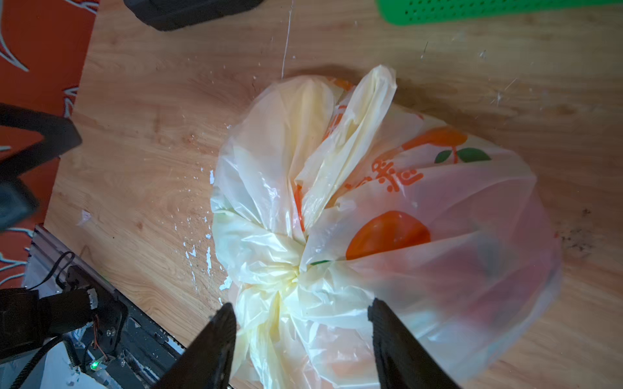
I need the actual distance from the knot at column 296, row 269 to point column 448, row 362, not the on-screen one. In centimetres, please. Approx. 10.1 cm.
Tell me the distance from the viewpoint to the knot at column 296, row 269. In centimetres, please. Approx. 16.0 cm.
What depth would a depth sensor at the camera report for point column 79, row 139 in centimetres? Approx. 13.3 cm.
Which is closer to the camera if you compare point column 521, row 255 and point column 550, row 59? Point column 521, row 255.
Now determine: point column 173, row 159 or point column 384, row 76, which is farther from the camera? Point column 173, row 159.
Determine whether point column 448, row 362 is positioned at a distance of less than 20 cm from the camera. Yep.
